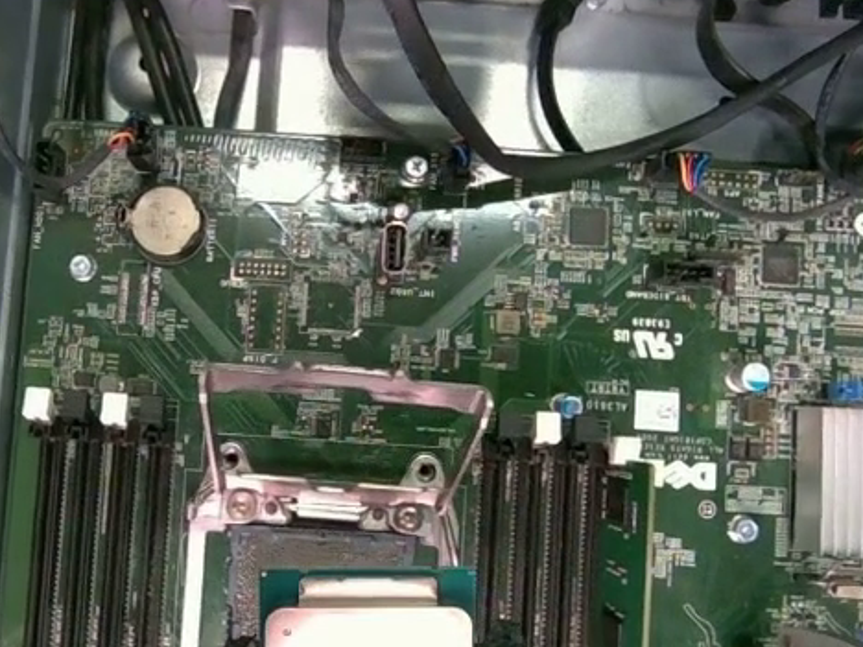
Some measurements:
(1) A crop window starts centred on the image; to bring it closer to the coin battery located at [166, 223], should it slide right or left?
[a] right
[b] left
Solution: [b] left
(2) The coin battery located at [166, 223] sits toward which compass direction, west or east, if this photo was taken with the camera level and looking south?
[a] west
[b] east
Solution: [b] east
